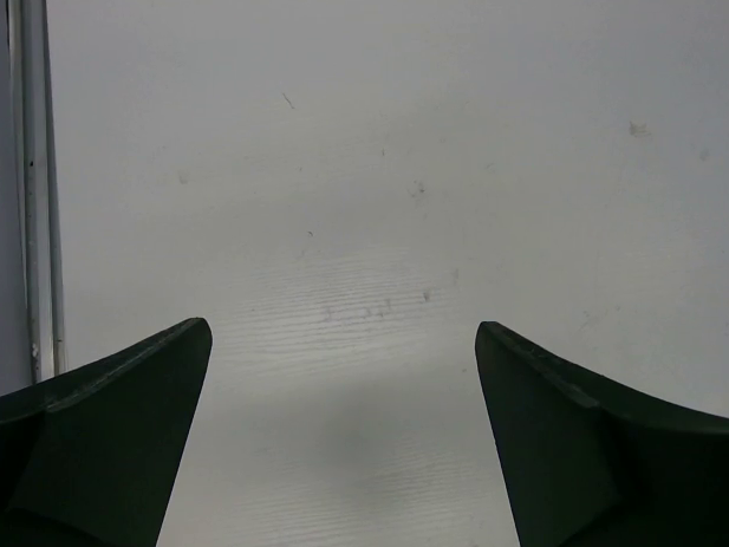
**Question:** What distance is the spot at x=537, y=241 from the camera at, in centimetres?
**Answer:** Approximately 36.8 cm.

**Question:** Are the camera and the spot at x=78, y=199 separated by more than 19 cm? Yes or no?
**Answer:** Yes.

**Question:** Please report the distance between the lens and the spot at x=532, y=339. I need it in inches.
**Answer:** Approximately 13.9 in.

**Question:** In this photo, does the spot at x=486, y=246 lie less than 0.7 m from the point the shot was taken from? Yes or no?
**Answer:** Yes.

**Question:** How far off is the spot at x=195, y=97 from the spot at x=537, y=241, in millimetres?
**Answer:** Approximately 304 mm.

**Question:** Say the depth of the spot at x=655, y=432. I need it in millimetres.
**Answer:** Approximately 63 mm.

